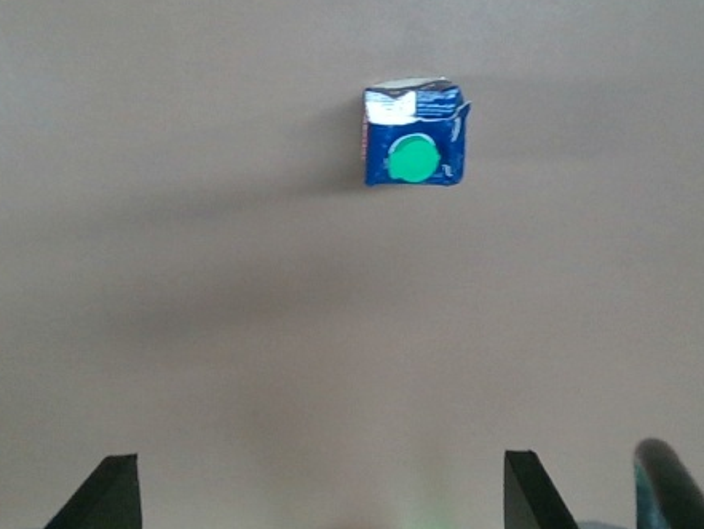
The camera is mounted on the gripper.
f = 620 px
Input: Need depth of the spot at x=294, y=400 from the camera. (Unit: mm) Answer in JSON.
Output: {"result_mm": 706}
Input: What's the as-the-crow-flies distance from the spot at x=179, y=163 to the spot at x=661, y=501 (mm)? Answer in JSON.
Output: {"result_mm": 579}
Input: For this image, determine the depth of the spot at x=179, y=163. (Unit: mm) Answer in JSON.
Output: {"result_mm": 629}
